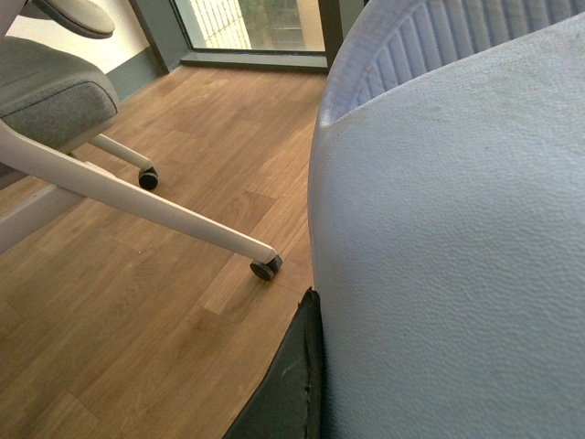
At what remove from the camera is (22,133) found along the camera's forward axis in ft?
1.324

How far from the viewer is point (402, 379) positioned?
63 mm

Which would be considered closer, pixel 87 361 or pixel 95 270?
pixel 87 361

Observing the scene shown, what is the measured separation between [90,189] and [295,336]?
42.6 cm

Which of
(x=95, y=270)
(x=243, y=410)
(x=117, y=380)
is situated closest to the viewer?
(x=243, y=410)

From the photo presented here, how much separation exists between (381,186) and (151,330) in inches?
28.36

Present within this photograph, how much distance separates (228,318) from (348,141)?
0.632m

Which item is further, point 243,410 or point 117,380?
point 117,380

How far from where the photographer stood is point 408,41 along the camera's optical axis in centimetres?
9.0

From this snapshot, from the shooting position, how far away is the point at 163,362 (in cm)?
64.1

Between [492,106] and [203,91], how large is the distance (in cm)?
150.8

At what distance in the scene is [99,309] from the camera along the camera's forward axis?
765 mm

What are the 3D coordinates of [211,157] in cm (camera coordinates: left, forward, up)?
(23.2, 106.2, 19.5)

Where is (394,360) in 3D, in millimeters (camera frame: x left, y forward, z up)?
(-18, 64, -24)

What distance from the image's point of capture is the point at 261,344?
616 millimetres

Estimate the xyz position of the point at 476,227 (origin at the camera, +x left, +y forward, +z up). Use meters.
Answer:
(-0.031, 0.060, 0.000)

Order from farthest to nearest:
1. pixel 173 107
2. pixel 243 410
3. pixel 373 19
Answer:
pixel 173 107
pixel 373 19
pixel 243 410

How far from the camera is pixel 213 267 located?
0.768 m

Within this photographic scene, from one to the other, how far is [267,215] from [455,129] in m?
0.758

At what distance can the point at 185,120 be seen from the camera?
1288 millimetres

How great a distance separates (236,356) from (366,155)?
0.598 meters

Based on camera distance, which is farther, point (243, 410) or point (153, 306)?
point (153, 306)

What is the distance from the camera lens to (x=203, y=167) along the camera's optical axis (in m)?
1.036
